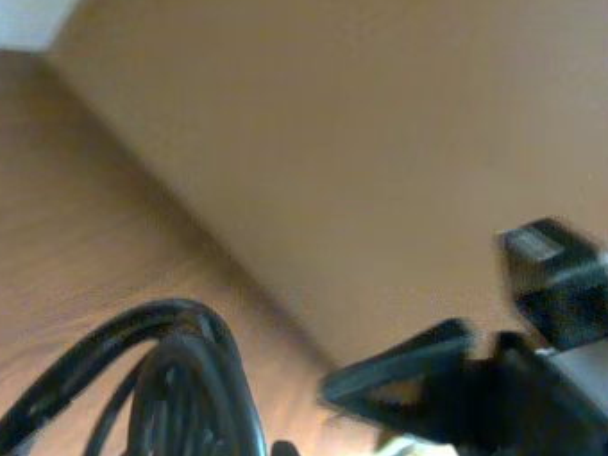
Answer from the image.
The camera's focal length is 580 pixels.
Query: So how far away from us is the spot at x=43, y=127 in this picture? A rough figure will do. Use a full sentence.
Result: In camera coordinates, the spot at x=43, y=127 has a depth of 78 cm.
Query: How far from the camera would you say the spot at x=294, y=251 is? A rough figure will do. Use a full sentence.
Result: The estimated depth of the spot at x=294, y=251 from the camera is 92 cm.
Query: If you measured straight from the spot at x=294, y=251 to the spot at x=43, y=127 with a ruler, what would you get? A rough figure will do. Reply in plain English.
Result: Straight-line distance, the spot at x=294, y=251 to the spot at x=43, y=127: 41 cm.
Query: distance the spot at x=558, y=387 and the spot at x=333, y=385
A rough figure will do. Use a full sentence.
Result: From the spot at x=558, y=387 to the spot at x=333, y=385 it is 10 cm.
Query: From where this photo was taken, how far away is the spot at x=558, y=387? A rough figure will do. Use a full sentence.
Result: The spot at x=558, y=387 appears at a camera distance of 23 cm.
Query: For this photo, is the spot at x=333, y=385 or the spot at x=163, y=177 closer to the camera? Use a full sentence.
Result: In the depth comparison of the spot at x=333, y=385 and the spot at x=163, y=177, the closer one is the spot at x=333, y=385.
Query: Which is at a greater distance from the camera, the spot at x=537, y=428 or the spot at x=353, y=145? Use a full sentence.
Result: Of the spot at x=537, y=428 and the spot at x=353, y=145, the more distant from the viewpoint is the spot at x=353, y=145.
